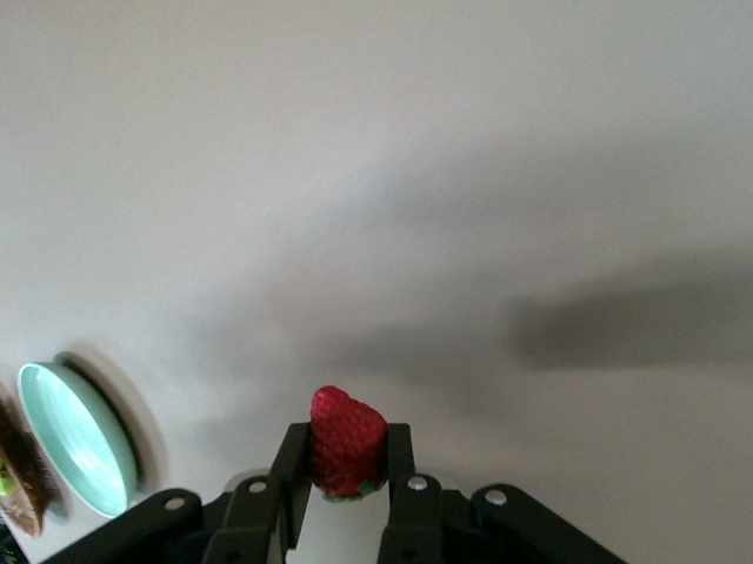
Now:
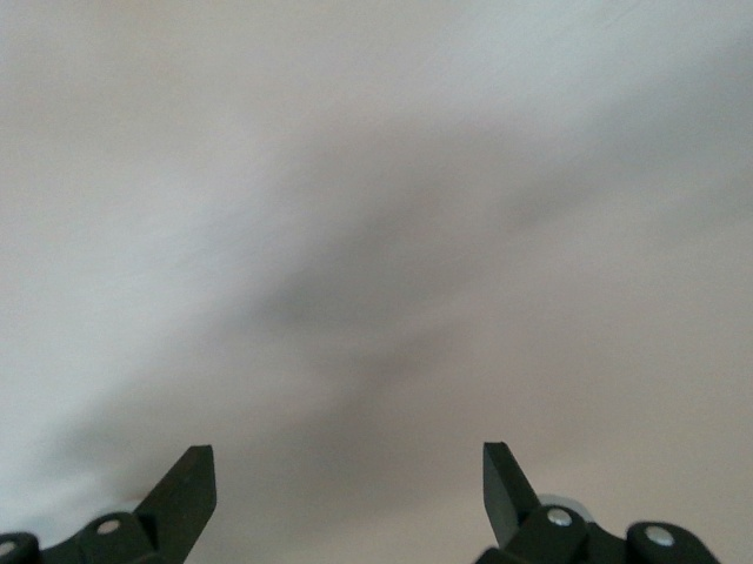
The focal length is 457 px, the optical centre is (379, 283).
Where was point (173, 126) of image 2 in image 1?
out of view
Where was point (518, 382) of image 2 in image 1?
out of view
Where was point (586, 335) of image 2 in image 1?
out of view
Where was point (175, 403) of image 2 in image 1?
[488, 266]
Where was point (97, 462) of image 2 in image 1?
[315, 343]
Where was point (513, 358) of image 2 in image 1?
out of view
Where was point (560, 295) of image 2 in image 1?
out of view
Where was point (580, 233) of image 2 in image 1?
out of view
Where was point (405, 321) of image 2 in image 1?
out of view
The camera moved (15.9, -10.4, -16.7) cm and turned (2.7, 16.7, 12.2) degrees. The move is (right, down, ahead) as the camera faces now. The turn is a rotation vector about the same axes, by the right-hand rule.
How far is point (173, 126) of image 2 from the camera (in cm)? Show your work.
Match in image 1: out of view, so can't triangulate
Depth by eye ≈ 29.7 cm
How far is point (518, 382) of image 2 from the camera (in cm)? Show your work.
Match in image 1: out of view, so can't triangulate
Depth by eye ≈ 32.5 cm
